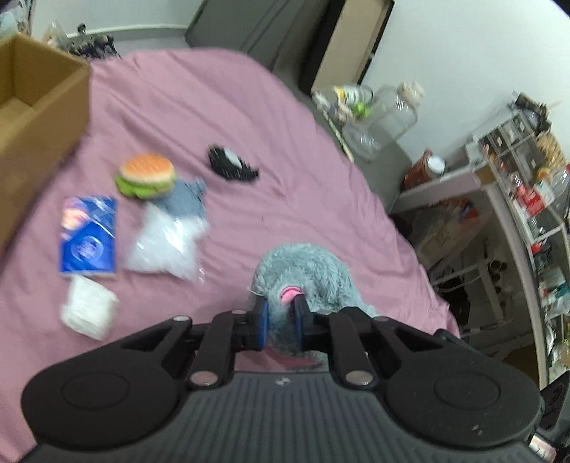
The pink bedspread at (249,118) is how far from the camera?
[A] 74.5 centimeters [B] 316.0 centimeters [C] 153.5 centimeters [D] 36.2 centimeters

D

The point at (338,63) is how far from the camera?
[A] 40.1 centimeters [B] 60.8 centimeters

B

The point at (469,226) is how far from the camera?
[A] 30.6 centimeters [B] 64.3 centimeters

B

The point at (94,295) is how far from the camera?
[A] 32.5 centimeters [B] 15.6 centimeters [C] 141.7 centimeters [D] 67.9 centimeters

B

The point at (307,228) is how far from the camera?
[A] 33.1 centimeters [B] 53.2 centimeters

A

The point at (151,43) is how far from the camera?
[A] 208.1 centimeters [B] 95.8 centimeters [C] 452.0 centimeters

B

